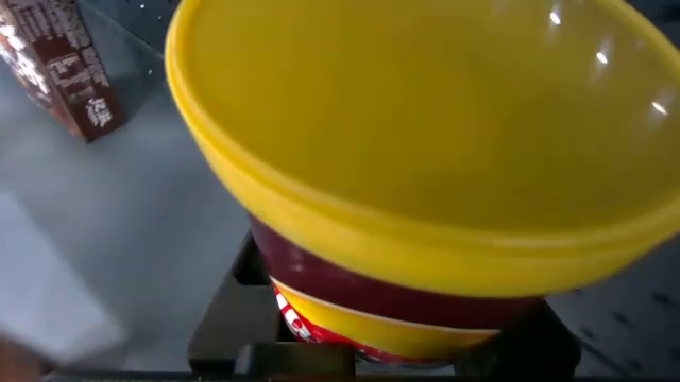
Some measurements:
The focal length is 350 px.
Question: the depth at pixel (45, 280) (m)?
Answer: 0.264

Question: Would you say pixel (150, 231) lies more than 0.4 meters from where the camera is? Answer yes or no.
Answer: no

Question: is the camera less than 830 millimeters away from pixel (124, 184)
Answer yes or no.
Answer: yes

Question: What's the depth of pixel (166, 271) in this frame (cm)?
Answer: 27.9

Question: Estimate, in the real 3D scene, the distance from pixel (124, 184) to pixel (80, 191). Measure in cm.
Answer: 3.7

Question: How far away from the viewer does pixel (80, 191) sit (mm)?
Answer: 322

